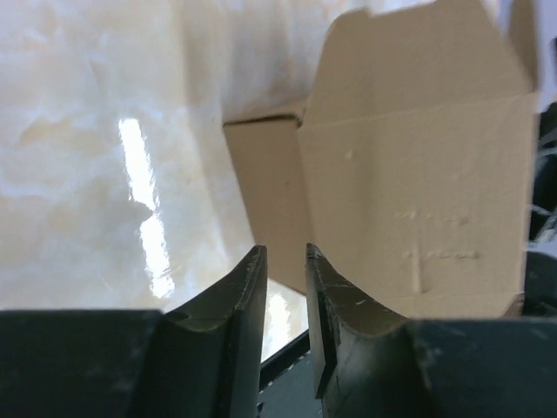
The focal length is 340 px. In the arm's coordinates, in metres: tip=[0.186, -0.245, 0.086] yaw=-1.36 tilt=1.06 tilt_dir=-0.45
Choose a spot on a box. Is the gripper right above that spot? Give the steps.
Box: pixel (403, 173)
Going straight down, the gripper lands at: (195, 233)
Offset right in the picture ≈ 0.045 m
Offset up in the picture ≈ 0.034 m
Picture right, in the arm's axes = (cos(yaw), sin(yaw)) = (cos(-1.36), sin(-1.36)) = (0.209, -0.978)
Picture up, in the arm's axes = (-sin(yaw), cos(yaw)) = (0.978, 0.209)
Move = offset right × picture right + offset up × picture up = 0.045 × (0.209, -0.978) + 0.034 × (0.978, 0.209) = (0.043, -0.037) m
Target = tip + move = (0.186, -0.245) + (0.043, -0.037) = (0.229, -0.282) m
Length of the move = √(0.043² + (-0.037)²) = 0.057 m
Lined up (within 0.02 m)? 0.057 ≥ 0.02, so no
